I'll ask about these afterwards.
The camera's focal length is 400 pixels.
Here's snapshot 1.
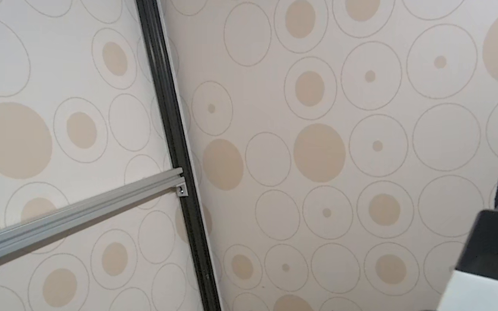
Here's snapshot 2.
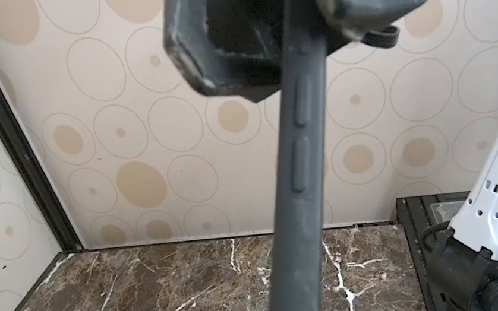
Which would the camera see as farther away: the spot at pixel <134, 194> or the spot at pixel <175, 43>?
The spot at pixel <134, 194> lies farther out.
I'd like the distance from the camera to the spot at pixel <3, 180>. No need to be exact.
It's roughly 81 centimeters from the lens.
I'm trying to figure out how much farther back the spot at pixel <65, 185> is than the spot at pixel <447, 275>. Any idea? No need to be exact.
46 centimeters more distance.
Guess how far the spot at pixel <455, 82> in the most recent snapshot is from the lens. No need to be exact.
I'd say 67 centimeters.
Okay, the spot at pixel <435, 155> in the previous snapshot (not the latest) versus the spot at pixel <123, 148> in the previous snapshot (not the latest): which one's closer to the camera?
The spot at pixel <435, 155> in the previous snapshot (not the latest) sits closer.
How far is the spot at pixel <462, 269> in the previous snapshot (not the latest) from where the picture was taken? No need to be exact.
13 centimeters, roughly.
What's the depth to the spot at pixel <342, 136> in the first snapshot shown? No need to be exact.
Its depth is about 73 centimeters.
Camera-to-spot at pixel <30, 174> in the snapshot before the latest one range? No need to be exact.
65 centimeters.
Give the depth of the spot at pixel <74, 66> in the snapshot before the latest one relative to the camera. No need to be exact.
I'd say 74 centimeters.
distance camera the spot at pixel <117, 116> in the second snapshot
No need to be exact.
The depth is 79 centimeters.
